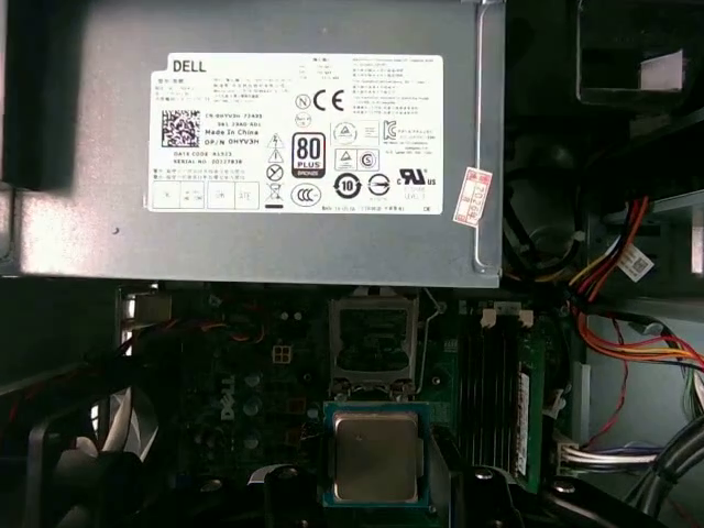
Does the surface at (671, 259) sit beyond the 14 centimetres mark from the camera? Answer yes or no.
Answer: Yes
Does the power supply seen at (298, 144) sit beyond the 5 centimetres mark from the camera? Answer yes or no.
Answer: Yes
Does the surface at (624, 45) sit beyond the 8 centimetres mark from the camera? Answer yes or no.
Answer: Yes
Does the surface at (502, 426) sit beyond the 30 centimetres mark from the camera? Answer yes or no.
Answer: No
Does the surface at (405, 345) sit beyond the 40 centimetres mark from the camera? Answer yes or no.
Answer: No
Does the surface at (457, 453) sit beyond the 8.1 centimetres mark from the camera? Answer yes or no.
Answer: Yes
